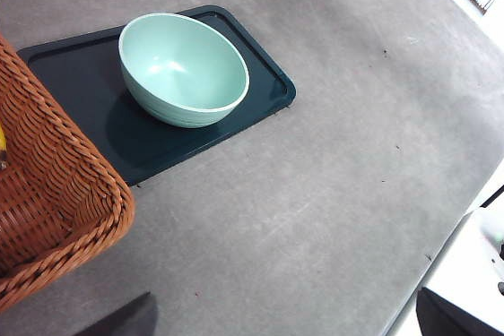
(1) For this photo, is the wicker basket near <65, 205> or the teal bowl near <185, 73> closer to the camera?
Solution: wicker basket
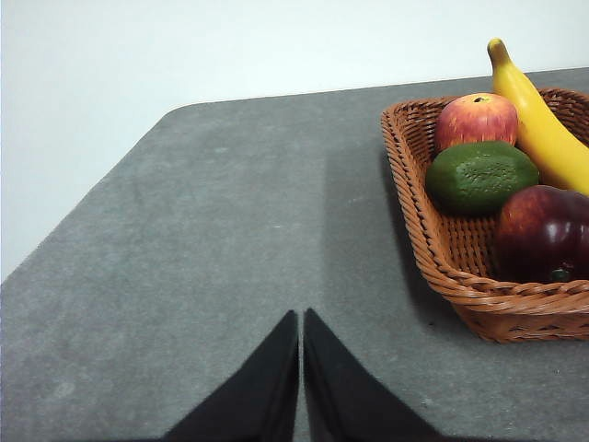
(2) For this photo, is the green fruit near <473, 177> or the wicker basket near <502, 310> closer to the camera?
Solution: wicker basket
